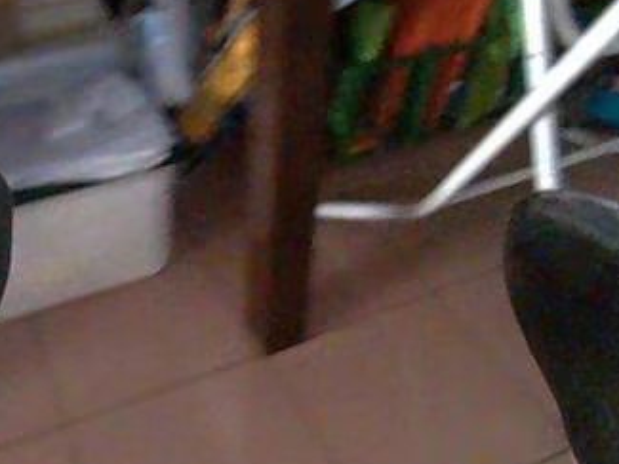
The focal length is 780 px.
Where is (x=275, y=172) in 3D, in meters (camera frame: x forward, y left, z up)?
(0.821, 0.037, 0.065)

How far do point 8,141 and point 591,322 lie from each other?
0.93 meters

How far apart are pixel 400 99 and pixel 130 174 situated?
0.50 metres

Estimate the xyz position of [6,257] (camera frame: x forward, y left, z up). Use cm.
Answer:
(9.6, 3.9, -0.3)

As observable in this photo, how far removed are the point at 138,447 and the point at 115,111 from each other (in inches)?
16.40

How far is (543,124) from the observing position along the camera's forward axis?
88.5 centimetres

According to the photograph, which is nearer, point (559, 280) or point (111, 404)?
point (559, 280)

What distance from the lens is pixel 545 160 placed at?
2.948 feet

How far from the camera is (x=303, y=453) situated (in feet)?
3.07

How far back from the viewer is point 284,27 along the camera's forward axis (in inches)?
27.84

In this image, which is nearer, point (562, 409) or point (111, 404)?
point (562, 409)

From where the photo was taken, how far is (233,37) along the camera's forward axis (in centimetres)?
99.7

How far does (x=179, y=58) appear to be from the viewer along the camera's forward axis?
3.471 ft

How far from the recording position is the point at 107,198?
96.6 centimetres

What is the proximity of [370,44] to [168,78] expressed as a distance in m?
0.31

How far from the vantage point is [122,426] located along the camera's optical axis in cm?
93.8

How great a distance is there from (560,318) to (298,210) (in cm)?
78.0

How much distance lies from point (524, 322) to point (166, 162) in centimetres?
90.1

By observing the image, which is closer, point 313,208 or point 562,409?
point 562,409

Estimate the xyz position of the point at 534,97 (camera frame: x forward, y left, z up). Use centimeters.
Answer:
(84.5, -23.8, 14.5)

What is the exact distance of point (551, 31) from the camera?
87.8cm
